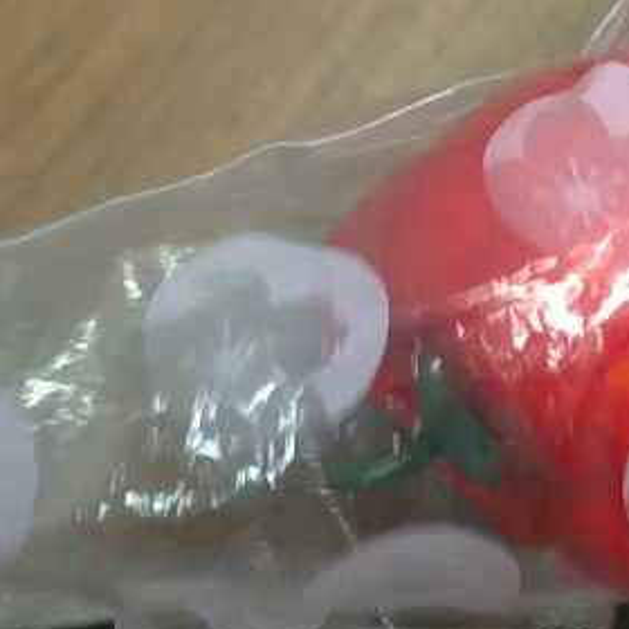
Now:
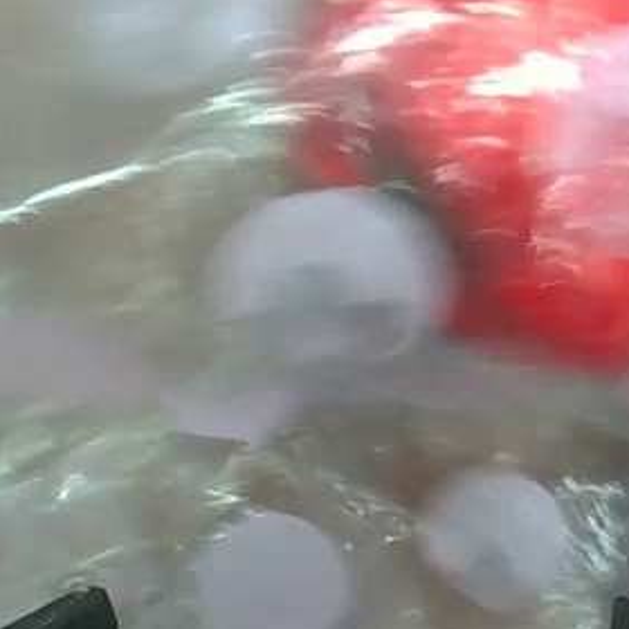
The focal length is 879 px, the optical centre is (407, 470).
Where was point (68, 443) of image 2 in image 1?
out of view
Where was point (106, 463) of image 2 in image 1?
out of view
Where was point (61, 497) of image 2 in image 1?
out of view
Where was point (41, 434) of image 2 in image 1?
out of view
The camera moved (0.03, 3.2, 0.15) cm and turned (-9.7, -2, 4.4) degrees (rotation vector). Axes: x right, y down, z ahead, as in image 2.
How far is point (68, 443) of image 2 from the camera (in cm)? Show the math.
Match in image 1: out of view, so can't triangulate
Depth by eye ≈ 15.3 cm
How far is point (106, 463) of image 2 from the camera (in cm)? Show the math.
Match in image 1: out of view, so can't triangulate
Depth by eye ≈ 15.4 cm
